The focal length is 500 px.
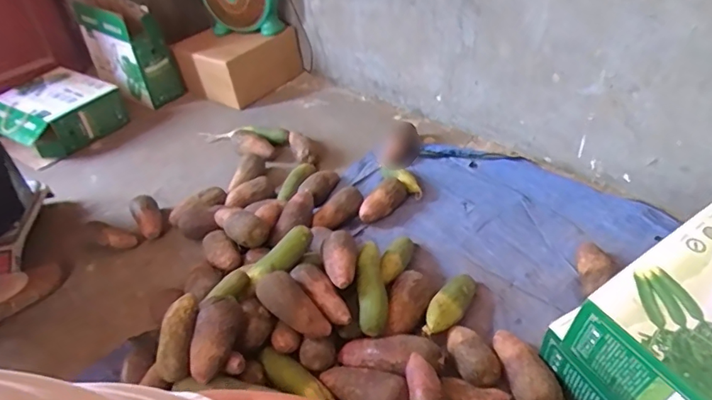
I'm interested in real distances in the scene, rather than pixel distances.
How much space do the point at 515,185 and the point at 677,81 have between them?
0.426 meters

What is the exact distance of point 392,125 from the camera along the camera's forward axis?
1.660m

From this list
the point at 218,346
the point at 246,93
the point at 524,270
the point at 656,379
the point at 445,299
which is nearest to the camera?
the point at 656,379

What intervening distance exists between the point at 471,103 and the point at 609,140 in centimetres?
41.4

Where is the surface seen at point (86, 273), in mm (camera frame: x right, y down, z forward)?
(-649, 177, 1199)

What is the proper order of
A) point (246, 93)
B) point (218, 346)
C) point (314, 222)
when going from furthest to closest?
point (246, 93)
point (314, 222)
point (218, 346)

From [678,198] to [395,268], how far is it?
2.288 ft

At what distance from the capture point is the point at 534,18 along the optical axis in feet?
3.925

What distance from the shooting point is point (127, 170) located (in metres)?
1.541

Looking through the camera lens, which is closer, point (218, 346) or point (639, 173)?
point (218, 346)

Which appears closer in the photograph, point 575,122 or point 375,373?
point 375,373

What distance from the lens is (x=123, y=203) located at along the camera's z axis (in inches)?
56.86

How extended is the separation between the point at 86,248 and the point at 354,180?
0.707m

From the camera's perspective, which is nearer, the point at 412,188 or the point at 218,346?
the point at 218,346

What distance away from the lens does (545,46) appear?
4.002ft

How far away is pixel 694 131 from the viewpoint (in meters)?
1.070

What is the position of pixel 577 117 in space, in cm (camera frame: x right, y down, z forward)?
(55.4, -20.6, 124.7)

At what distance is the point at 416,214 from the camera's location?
1270 mm

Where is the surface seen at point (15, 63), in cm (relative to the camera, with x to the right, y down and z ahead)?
(-138.5, -55.6, 202.4)

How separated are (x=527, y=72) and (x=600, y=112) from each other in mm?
212

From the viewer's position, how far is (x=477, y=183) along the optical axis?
4.398 feet

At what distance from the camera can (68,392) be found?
9.06 inches

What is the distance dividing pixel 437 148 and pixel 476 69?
0.246 m
